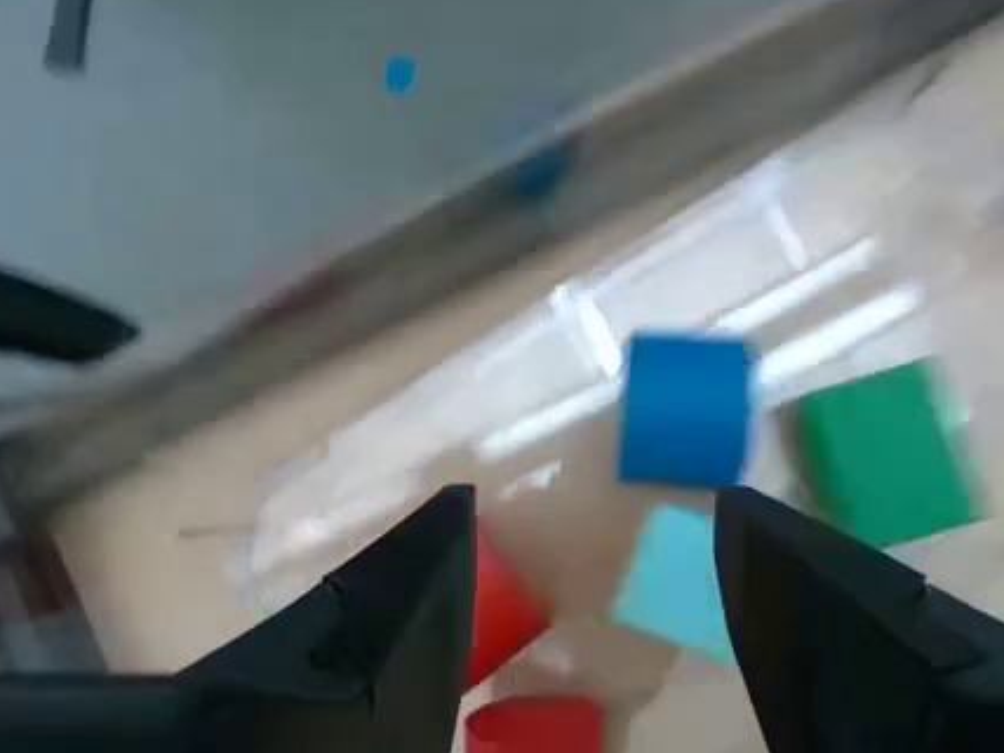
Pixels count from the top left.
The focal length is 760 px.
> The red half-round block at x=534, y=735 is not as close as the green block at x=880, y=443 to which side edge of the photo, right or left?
Right.
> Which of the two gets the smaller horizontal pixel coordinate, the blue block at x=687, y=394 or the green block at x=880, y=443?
The blue block.
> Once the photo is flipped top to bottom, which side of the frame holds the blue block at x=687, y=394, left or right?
Right.
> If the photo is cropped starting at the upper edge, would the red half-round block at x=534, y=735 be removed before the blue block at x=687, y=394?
No.
